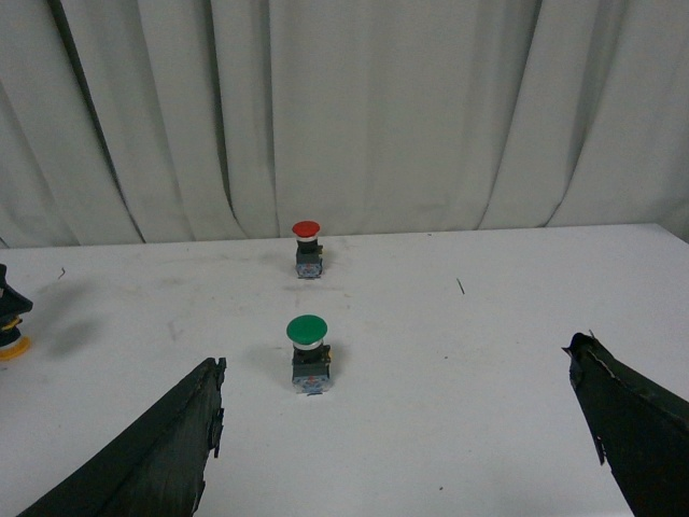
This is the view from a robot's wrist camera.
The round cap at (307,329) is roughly 3.7 cm across.
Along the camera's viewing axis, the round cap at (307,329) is 40.1 cm out.
